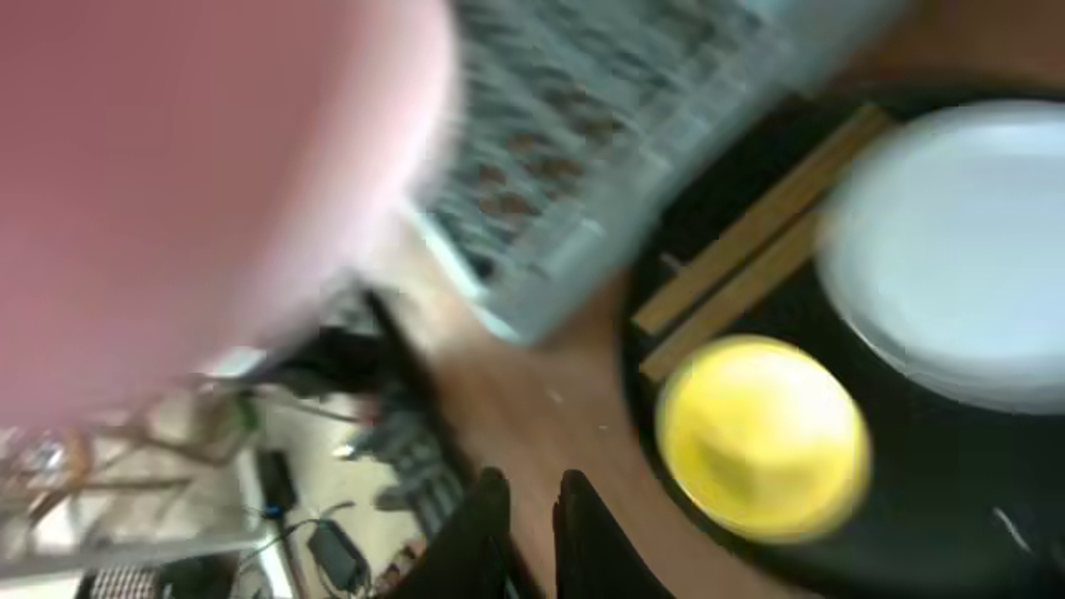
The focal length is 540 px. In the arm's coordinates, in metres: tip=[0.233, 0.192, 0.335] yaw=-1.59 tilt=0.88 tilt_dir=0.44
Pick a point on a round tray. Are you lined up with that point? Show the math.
Round tray: pixel (952, 533)
Where the gripper would land if it went straight down: (754, 488)
Gap right in the image ~ 0.107 m
Gap up in the image ~ -0.024 m
Image right, in the arm's axes = (cos(yaw), sin(yaw)) = (cos(-1.59), sin(-1.59)) = (-0.019, -1.000)
Image up, in the arm's axes = (-sin(yaw), cos(yaw)) = (1.000, -0.019)
Move = gap right * image right + gap up * image up = 0.107 * (-0.019, -1.000) + (-0.024) * (1.000, -0.019) = (-0.026, -0.107) m
New position = tip + move = (0.233, 0.192) + (-0.026, -0.107) = (0.207, 0.085) m
Length of the move = sqrt((-0.026)**2 + (-0.107)**2) = 0.110 m
Lined up (within 0.02 m)? 0.110 >= 0.02, so no
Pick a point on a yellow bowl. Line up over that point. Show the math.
Yellow bowl: pixel (762, 438)
Where the gripper would land if it went straight down: (754, 488)
Gap right in the image ~ 0.008 m
Gap up in the image ~ 0.034 m
Image right, in the arm's axes = (cos(yaw), sin(yaw)) = (cos(-1.59), sin(-1.59)) = (-0.019, -1.000)
Image up, in the arm's axes = (-sin(yaw), cos(yaw)) = (1.000, -0.019)
Move = gap right * image right + gap up * image up = 0.008 * (-0.019, -1.000) + 0.034 * (1.000, -0.019) = (0.034, -0.009) m
New position = tip + move = (0.233, 0.192) + (0.034, -0.009) = (0.267, 0.183) m
Length of the move = sqrt(0.034**2 + (-0.009)**2) = 0.035 m
Lined up to begin with (within 0.02 m)? 0.035 >= 0.02, so no
